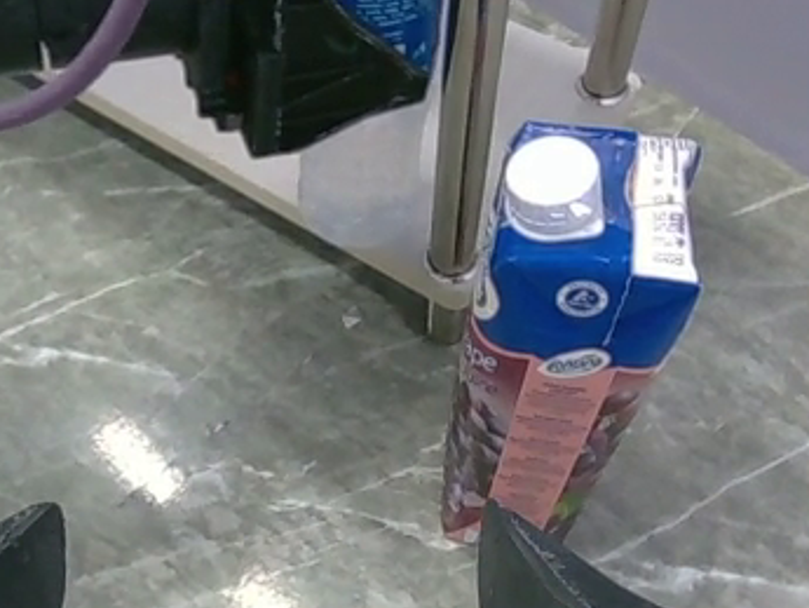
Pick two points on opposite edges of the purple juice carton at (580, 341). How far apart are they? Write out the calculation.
True size ≈ 6.7 cm
Edge pixels: (472, 317), (664, 360)
Size in pixels = sqrt((664 - 472)^2 + (360 - 317)^2) = 197 px
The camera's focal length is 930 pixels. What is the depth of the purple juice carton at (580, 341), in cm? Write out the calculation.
Depth = focal length * true size / size in pixels = 930 * 6.7 / 197 = 31.6 cm
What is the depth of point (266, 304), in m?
0.569
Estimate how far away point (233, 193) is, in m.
0.615
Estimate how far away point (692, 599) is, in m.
0.462
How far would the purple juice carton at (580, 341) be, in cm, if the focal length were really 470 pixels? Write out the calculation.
Depth = focal length * true size / size in pixels = 470 * 6.7 / 197 = 16.0 cm
